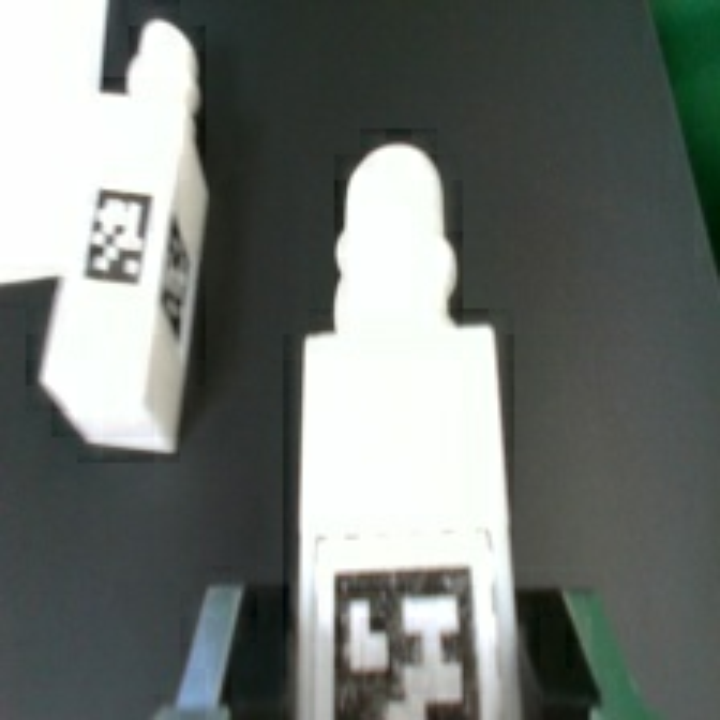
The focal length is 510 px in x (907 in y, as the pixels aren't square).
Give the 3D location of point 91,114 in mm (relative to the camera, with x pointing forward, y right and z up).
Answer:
(218, -117, 58)

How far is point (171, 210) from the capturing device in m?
0.178

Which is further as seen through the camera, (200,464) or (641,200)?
(641,200)

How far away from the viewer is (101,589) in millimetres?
172

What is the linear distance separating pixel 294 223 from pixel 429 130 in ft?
0.208

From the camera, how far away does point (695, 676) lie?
0.556 ft

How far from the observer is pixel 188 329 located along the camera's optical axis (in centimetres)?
19.1

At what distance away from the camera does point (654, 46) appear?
0.775ft

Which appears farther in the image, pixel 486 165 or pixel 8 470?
pixel 486 165

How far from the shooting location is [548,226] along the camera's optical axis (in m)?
0.210

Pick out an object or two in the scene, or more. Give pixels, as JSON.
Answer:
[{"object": "leg", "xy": [403, 387]}]

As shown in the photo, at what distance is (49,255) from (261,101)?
92mm

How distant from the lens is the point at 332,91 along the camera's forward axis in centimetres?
22.5

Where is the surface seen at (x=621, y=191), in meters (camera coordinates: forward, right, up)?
(0.215, 0.108, 0.039)

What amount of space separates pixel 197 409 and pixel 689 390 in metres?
0.185

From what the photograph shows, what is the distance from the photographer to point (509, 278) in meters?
0.204

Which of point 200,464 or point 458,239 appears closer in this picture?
point 200,464
